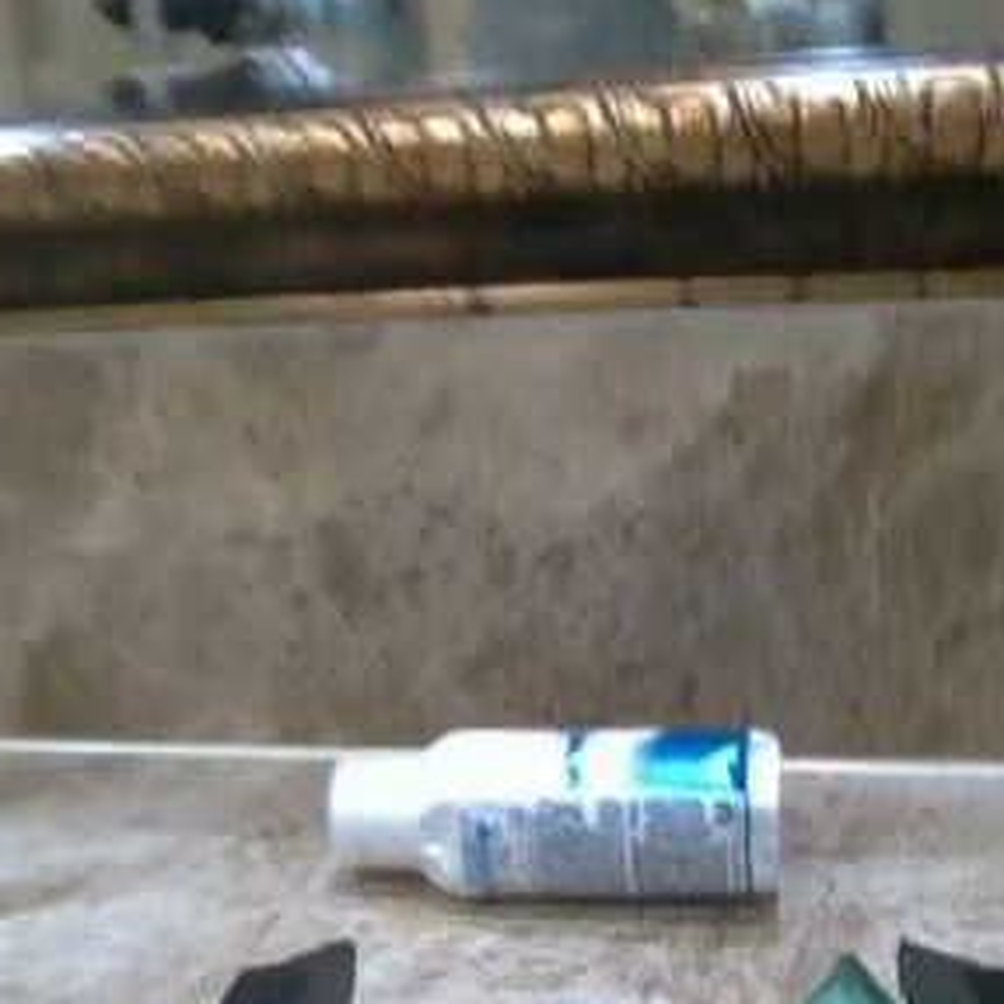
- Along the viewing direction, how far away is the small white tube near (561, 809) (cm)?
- approx. 34.1 centimetres
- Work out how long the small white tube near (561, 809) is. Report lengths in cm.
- approx. 14.1 centimetres
